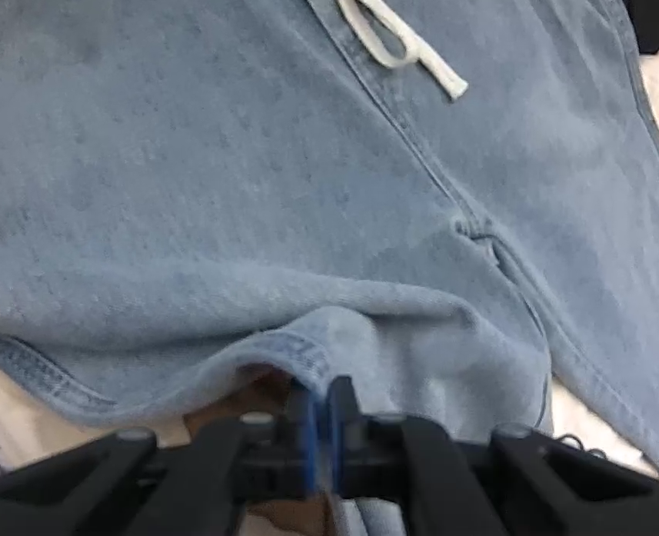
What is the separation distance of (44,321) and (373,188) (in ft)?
0.557

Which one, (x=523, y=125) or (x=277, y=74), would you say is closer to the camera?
(x=277, y=74)

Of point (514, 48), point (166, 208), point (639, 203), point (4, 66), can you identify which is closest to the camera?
point (4, 66)

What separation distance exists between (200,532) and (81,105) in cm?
19.8

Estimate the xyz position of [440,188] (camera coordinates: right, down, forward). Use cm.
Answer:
(6.1, -4.4, 30.6)

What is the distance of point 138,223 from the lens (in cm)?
22.2

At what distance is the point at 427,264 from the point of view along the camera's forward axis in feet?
0.962

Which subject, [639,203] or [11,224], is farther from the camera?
[639,203]

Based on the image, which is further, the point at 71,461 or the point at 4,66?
the point at 4,66

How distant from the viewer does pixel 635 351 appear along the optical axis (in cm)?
43.9

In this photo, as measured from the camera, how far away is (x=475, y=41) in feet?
1.082

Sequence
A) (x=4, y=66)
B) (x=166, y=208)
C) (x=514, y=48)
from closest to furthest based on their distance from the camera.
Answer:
(x=4, y=66) → (x=166, y=208) → (x=514, y=48)

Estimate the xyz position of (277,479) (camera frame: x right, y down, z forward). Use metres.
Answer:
(-0.009, 0.038, 0.097)

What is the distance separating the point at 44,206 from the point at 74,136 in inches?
1.26

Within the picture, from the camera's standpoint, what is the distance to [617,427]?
0.423 m

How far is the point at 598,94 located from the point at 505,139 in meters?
0.130

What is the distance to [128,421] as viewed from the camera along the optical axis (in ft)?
0.640

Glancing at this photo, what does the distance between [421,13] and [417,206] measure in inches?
4.73

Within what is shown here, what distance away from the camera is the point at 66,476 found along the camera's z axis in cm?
8.0

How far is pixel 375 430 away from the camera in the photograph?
108 mm

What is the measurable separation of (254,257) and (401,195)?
9.0 centimetres

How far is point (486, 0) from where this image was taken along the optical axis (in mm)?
331

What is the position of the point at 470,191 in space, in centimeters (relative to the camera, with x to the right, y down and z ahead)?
(8.5, -4.6, 32.7)
